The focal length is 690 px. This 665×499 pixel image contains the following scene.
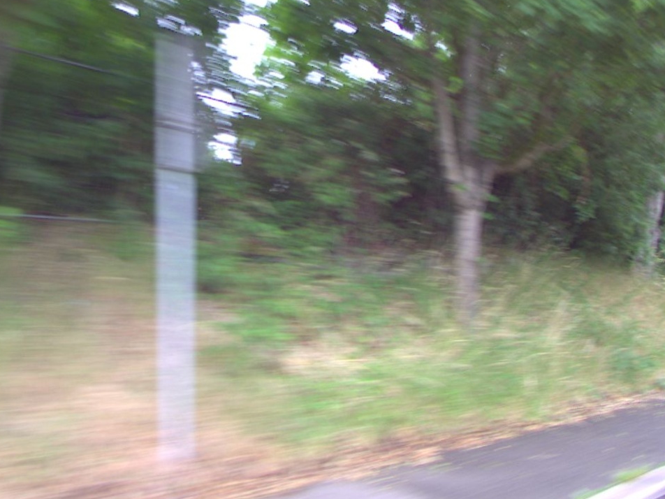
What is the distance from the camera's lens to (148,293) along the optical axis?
688cm

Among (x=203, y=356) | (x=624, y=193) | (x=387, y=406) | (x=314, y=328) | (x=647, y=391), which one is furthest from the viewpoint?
(x=624, y=193)

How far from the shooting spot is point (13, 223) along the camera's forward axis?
21.6ft

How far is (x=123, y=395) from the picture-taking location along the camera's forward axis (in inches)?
207

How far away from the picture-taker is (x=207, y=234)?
904 cm

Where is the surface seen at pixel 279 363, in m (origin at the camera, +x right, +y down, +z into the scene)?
(-0.54, 1.11, 6.98)

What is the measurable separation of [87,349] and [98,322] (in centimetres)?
92

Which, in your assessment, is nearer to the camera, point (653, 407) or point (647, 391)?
point (653, 407)

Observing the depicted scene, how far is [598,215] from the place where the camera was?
1838 centimetres

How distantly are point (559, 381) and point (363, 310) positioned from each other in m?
2.58

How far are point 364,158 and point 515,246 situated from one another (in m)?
5.92

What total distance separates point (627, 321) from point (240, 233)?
7648 mm

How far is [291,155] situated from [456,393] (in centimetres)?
405

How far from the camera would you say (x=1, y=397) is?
14.9 feet

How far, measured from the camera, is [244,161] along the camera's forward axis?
34.1ft

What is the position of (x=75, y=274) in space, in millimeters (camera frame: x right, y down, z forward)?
(-2673, 236, 6929)

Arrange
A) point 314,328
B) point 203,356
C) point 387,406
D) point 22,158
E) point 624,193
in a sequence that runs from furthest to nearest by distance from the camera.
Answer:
point 624,193, point 314,328, point 22,158, point 387,406, point 203,356

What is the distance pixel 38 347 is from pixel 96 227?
3121 mm

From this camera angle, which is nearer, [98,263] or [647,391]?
[98,263]

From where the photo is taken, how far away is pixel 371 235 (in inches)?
474

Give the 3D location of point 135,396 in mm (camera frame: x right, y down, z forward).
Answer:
(-1566, 1128, 5316)

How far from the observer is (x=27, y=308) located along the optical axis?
581 cm

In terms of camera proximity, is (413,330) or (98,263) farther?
(413,330)
